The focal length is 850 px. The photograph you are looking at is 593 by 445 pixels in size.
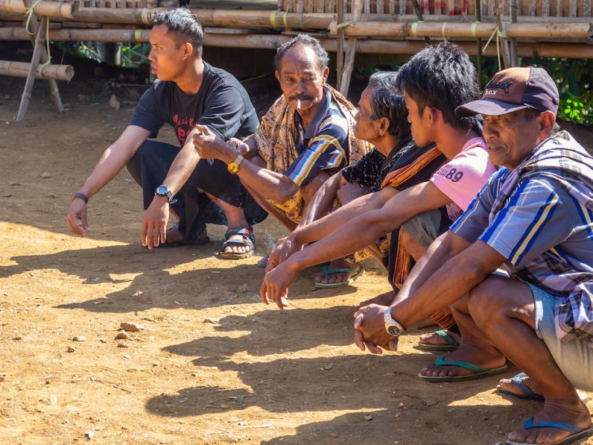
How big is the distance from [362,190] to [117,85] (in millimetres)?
6129

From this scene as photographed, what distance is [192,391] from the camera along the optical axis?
3.04 meters

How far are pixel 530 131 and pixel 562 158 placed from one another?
20cm

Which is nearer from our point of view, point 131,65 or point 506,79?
point 506,79

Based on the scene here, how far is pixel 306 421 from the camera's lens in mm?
2760

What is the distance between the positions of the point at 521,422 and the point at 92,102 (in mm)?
7307

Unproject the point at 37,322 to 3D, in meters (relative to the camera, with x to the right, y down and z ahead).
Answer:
(-1.13, 0.44, 3.76)

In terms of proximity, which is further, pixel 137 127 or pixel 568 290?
pixel 137 127

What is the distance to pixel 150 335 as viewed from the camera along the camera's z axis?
11.9 feet

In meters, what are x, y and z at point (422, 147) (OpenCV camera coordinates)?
(0.48, -0.29, 3.27)

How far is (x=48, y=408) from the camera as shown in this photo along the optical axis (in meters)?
2.85

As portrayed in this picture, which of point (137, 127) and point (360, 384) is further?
point (137, 127)

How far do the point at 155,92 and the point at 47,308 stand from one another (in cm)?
162

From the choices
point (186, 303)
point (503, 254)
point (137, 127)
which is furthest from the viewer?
point (137, 127)

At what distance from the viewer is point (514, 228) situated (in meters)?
2.37

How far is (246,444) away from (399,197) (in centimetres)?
113

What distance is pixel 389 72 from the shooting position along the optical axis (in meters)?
3.75

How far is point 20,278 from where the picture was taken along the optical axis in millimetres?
4473

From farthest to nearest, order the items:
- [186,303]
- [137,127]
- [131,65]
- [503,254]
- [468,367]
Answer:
[131,65] > [137,127] > [186,303] > [468,367] > [503,254]

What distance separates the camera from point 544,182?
2361mm

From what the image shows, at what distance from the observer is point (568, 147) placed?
244 centimetres

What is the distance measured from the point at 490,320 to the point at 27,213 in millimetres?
4138

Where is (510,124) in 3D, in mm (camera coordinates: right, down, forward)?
(647, -295, 2563)
